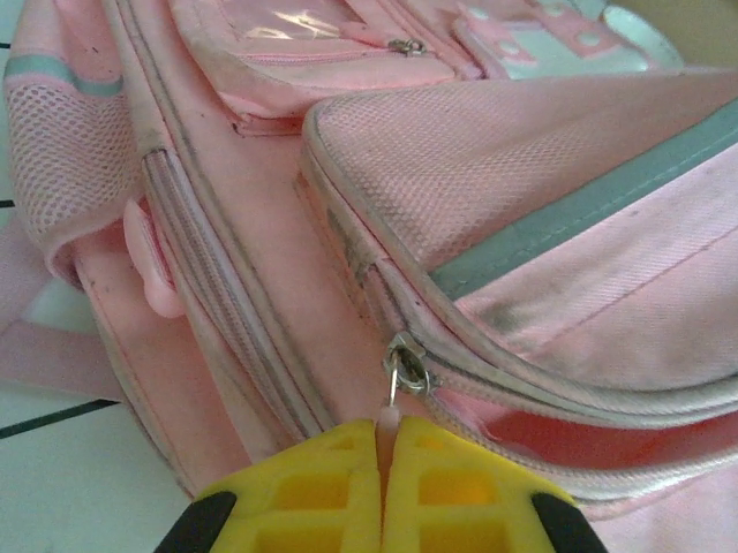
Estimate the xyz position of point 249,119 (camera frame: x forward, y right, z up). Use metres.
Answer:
(0.166, -0.043, 0.058)

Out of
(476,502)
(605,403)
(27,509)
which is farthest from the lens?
(27,509)

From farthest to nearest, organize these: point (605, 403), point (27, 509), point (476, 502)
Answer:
point (27, 509) > point (605, 403) > point (476, 502)

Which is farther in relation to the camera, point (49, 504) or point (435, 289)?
point (49, 504)

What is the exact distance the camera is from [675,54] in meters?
0.511

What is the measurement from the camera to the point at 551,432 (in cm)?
11.7

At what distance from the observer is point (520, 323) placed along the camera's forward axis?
0.112 metres

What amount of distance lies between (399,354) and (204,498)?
5.2 cm

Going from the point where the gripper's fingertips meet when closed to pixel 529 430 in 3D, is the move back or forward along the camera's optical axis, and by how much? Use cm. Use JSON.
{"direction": "forward", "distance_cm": 2.3}

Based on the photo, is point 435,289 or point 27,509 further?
point 27,509

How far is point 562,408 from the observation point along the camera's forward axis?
0.102m

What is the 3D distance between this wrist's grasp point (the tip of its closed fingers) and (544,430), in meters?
0.050

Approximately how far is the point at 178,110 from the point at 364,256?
3.76 inches

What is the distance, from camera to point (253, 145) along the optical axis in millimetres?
162

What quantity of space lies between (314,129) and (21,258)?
0.466 feet

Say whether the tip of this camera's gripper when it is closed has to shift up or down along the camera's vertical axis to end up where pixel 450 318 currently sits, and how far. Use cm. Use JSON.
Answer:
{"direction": "up", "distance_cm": 2.5}

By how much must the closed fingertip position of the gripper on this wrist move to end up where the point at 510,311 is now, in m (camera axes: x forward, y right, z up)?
(0.018, 0.034, 0.026)

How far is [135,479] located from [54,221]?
0.099 metres

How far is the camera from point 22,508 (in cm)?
15.4

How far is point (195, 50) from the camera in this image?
16.9 centimetres

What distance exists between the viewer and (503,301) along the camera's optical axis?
113mm

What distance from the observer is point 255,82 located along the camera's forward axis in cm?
16.4

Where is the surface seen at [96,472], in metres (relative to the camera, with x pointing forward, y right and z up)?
(0.167, -0.100, -0.072)

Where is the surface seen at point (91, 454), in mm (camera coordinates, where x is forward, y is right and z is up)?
(169, -103, -66)

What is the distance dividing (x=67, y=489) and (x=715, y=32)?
84.8 cm

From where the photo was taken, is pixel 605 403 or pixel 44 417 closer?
pixel 605 403

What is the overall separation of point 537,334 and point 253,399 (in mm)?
79
